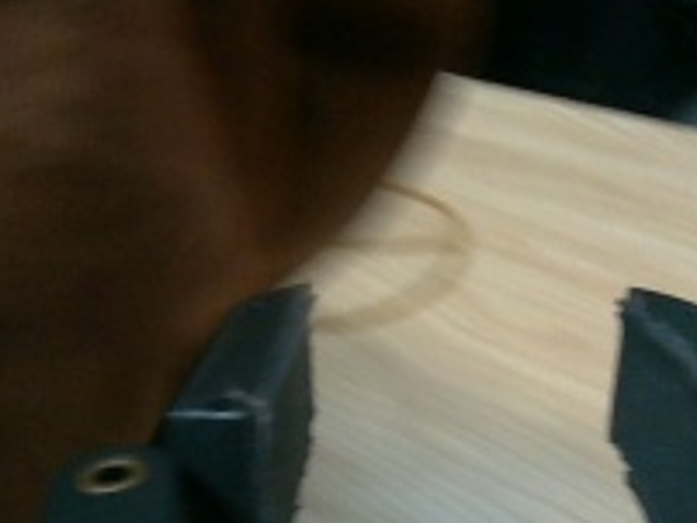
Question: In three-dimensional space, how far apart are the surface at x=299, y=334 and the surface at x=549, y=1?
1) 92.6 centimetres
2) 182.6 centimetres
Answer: 2

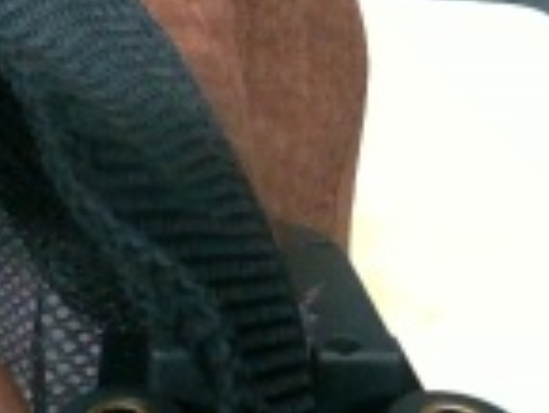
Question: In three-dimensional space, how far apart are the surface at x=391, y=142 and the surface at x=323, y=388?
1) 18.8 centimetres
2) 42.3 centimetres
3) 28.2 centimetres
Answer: 3

